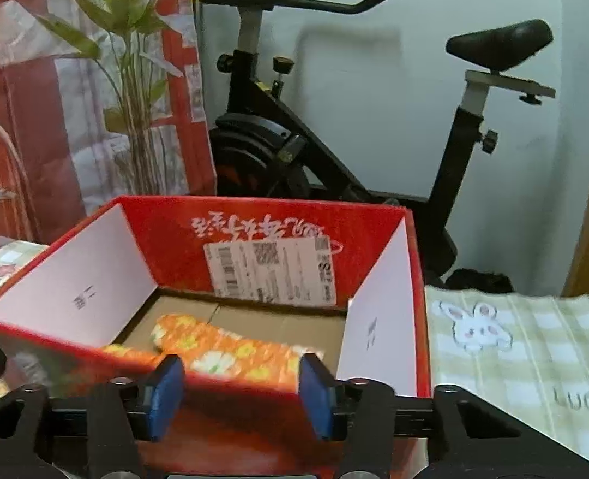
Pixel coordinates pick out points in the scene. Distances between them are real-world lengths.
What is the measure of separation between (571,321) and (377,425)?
459mm

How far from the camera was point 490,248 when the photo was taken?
1172 mm

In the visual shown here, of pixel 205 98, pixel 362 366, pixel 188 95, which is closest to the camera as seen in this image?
pixel 362 366

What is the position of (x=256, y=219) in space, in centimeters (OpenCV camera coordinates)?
(-3.7, -2.0, 39.3)

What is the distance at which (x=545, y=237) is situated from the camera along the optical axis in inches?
39.06

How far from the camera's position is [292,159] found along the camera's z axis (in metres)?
1.042

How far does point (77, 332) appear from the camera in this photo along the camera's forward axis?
32.4 centimetres

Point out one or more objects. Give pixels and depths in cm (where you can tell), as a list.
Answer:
- checked tablecloth (560, 377): 32.4 cm
- black exercise bike (315, 147): 103.4 cm
- red cardboard box (53, 338)

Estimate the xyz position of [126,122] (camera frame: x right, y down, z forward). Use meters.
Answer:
(-0.354, -0.257, 0.798)

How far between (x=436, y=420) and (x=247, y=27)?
3.514ft

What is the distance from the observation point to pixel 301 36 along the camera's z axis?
3.900 ft

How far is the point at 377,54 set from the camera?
110.6 centimetres

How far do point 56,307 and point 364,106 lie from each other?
108.4 cm

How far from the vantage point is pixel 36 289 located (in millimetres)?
290

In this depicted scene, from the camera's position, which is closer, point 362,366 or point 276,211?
point 362,366

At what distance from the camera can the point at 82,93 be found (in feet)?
2.249

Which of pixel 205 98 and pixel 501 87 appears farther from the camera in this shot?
pixel 205 98

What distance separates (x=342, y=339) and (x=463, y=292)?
189mm
